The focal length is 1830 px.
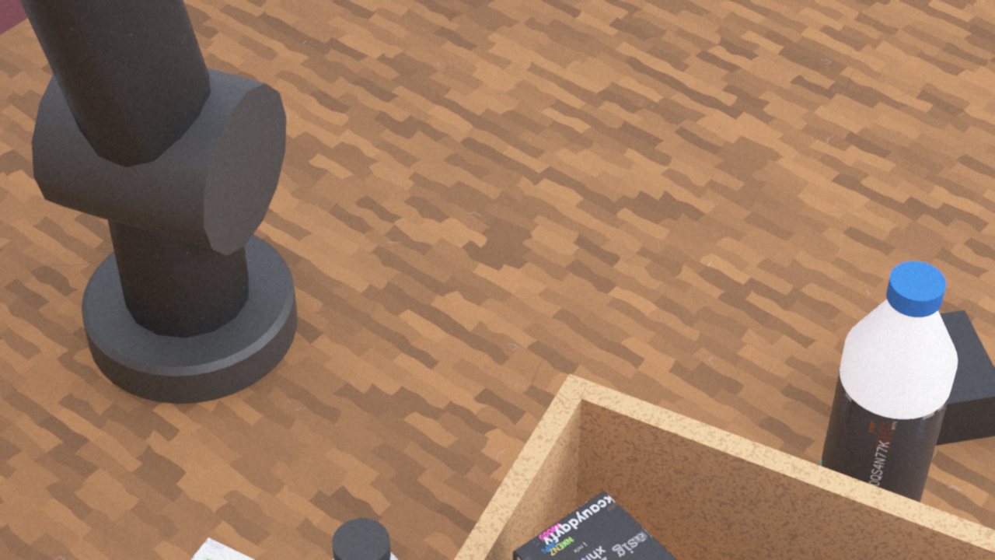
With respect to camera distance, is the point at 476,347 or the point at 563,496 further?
the point at 476,347

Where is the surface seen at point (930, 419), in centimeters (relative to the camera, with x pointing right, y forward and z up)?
(24.2, 102.6, -7.8)

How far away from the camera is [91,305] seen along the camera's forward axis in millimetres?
1189

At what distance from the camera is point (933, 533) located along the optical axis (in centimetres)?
96.1

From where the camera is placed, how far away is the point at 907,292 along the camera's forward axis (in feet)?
3.210

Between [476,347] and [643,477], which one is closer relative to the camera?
[643,477]

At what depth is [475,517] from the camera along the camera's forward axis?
1.114 m

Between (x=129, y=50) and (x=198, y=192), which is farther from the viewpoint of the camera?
(x=198, y=192)

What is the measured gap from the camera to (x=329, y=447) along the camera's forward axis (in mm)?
1152

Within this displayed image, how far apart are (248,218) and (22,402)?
203 millimetres

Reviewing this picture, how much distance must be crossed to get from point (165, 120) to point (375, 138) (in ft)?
1.118

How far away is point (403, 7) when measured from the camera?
1466 mm

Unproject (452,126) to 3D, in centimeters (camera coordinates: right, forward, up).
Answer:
(-3.4, 136.6, 11.4)

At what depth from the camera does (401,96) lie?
1.390 metres

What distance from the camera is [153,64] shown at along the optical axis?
99.1cm

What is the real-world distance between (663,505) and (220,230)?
30.4cm

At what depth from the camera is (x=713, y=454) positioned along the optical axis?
1001mm

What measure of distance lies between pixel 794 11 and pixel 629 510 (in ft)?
1.803

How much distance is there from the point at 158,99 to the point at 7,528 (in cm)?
28.9

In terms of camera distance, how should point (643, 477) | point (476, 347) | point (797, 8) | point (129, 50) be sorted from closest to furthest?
1. point (129, 50)
2. point (643, 477)
3. point (476, 347)
4. point (797, 8)

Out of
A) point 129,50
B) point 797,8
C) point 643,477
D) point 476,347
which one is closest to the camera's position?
point 129,50

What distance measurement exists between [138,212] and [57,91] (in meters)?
0.085

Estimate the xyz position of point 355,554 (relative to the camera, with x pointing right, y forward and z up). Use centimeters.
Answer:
(-7.3, 94.4, -14.2)
